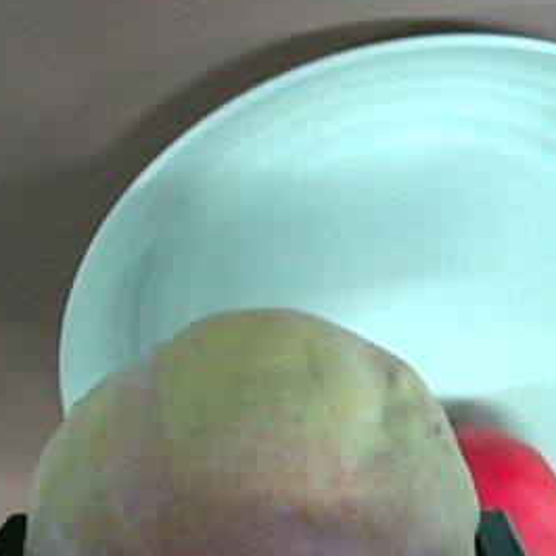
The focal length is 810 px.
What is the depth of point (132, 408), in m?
0.133
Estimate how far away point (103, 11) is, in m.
0.215
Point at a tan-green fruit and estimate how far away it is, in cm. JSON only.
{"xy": [249, 550], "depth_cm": 11.9}
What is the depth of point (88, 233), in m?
0.249
